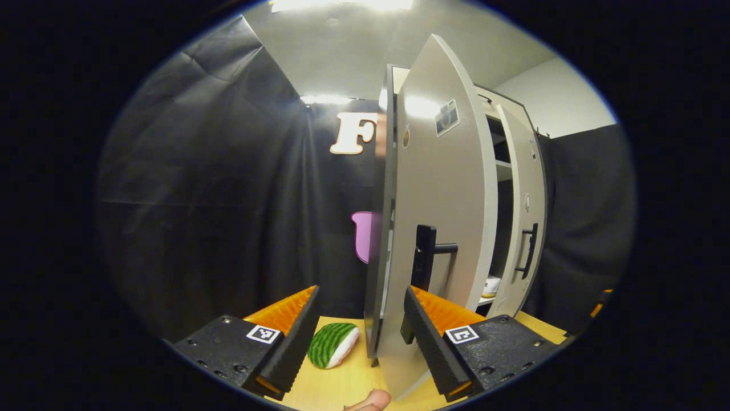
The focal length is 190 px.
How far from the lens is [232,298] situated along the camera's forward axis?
0.393m

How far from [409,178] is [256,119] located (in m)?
0.564

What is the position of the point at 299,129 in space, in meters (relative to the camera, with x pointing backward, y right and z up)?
(-0.889, -0.366, 0.504)

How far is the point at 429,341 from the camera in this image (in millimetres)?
67

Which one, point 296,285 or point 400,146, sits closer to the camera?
point 400,146

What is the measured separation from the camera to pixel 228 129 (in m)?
0.351

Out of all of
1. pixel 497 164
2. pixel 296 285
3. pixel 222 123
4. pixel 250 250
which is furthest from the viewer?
pixel 296 285

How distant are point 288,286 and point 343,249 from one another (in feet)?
1.175

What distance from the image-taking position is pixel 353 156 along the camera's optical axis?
91.3 cm

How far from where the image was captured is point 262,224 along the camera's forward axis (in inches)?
24.97

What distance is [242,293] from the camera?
0.448 m

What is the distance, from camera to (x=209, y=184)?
1.067ft

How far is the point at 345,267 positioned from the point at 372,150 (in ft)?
2.345

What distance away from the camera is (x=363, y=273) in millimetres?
921

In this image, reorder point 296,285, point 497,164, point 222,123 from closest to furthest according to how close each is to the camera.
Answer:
point 222,123, point 497,164, point 296,285

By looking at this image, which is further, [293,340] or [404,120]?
[404,120]

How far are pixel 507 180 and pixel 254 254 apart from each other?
100.0cm

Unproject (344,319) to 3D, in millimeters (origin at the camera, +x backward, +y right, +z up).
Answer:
(-776, -101, -645)

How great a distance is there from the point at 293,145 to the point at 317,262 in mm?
713

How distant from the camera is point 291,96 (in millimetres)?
688

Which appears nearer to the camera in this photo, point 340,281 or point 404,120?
point 404,120

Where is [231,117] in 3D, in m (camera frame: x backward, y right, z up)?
(-0.346, -0.372, 0.292)

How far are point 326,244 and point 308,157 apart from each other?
534 mm
